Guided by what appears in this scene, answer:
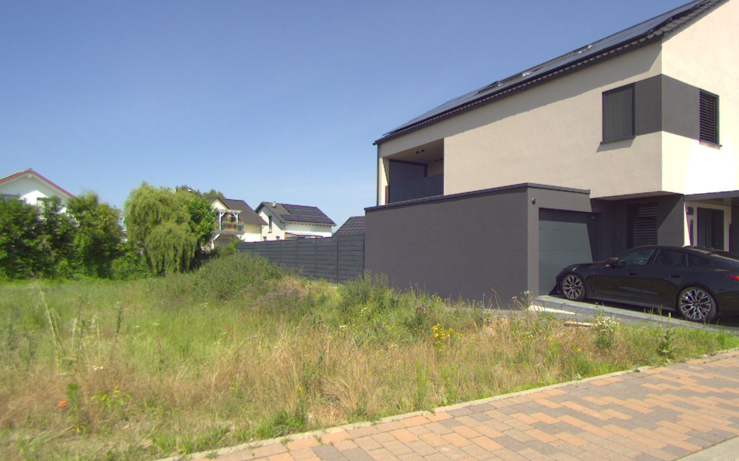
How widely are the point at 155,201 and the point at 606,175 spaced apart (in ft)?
102

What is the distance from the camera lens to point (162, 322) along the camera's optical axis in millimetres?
15171

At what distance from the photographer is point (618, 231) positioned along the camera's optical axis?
44.0ft

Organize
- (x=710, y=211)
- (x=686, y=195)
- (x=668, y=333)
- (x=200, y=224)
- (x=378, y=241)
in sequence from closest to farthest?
(x=668, y=333) < (x=686, y=195) < (x=710, y=211) < (x=378, y=241) < (x=200, y=224)

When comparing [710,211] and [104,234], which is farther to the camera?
[104,234]

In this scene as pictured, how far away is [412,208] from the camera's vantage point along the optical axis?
52.9 ft

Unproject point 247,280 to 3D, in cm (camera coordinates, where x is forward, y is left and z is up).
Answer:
(2395, 601, -237)

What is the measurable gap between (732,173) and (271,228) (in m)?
61.0

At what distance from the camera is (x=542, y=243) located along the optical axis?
12554 mm

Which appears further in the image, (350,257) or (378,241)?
(350,257)

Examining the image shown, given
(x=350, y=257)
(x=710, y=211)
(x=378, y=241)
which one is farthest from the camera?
(x=350, y=257)

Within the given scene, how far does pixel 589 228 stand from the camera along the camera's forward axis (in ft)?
44.6

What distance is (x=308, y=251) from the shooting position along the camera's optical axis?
24.0 metres

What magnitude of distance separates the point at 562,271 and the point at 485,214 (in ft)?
8.13

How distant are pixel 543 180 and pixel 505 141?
2.12 m

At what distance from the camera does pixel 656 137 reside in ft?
37.9

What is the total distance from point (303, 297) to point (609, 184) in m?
11.0

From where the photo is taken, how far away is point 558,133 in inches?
554

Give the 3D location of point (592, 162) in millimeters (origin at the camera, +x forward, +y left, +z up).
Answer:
(13004, -6146, 1786)

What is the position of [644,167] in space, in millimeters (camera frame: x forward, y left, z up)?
(11791, -6880, 1509)

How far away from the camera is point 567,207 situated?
12.9 meters

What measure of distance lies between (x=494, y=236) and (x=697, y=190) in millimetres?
5502

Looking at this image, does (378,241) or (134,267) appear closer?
(378,241)
